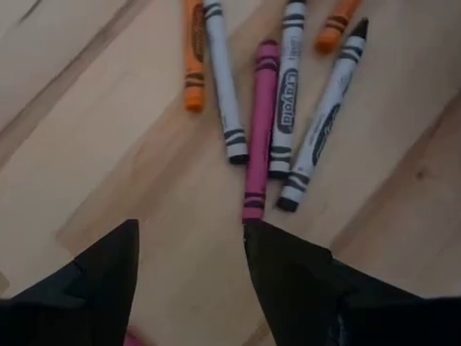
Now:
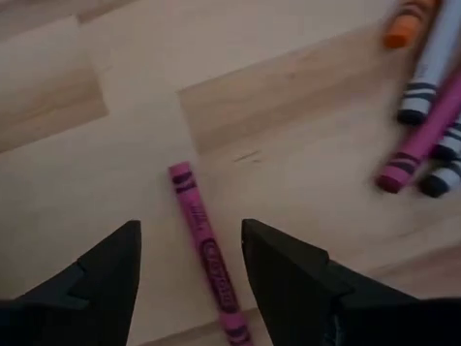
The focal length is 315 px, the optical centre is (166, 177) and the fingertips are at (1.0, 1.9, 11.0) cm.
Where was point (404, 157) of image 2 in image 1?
[251, 195]
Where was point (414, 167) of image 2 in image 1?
[262, 200]
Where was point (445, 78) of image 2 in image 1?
[248, 115]
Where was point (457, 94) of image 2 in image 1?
[261, 124]
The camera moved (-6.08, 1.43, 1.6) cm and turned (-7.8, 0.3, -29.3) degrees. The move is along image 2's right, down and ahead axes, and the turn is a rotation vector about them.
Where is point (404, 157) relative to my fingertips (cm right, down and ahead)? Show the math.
In image 1: (251, 195)
Lens distortion: small
With the camera's turn undone = (251, 195) rotated by (7.8, -0.3, 29.3) degrees = (240, 193)
Shift in x = 240 − 404 = -164 px
Pixels from centre = 240 − 166 = 74 px
Depth = (focal length × move right − pixels from centre × move ahead) ÷ shift = (315 × (-6.08) − 74 × 1.6) ÷ (-164) = (-1915.2 − 118.4) ÷ (-164) = -2033.6 ÷ (-164) = 12.4 cm
Right of the camera = (x − centre x) × depth ÷ focal length = (404 − 166) × 12.4 ÷ 315 = 9.4 cm
Down from the camera = (y − centre y) × depth ÷ focal length = (157 − 177) × 12.4 ÷ 315 = -0.8 cm
From the fingertips = (right, down, depth) − fingertips = (9.4, -0.8, 12.4) − (1.0, 1.9, 11.0) = (8.4, -2.7, 1.4) cm
Between the fingers? no
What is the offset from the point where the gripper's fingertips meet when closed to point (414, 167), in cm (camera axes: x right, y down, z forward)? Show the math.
In image 1: (262, 200)
Lens distortion: small
With the camera's turn undone = (262, 200) rotated by (7.8, -0.3, 29.3) degrees = (247, 202)
Shift in x = 247 − 414 = -167 px
Pixels from centre = 247 − 166 = 81 px
Depth = (focal length × move right − pixels from centre × move ahead) ÷ shift = (315 × (-6.08) − 81 × 1.6) ÷ (-167) = (-1915.2 − 129.6) ÷ (-167) = -2044.8 ÷ (-167) = 12.2 cm
Right of the camera = (x − centre x) × depth ÷ focal length = (414 − 166) × 12.2 ÷ 315 = 9.6 cm
Down from the camera = (y − centre y) × depth ÷ focal length = (167 − 177) × 12.2 ÷ 315 = -0.4 cm
From the fingertips = (right, down, depth) − fingertips = (9.6, -0.4, 12.2) − (1.0, 1.9, 11.0) = (8.6, -2.3, 1.2) cm
Between the fingers? no
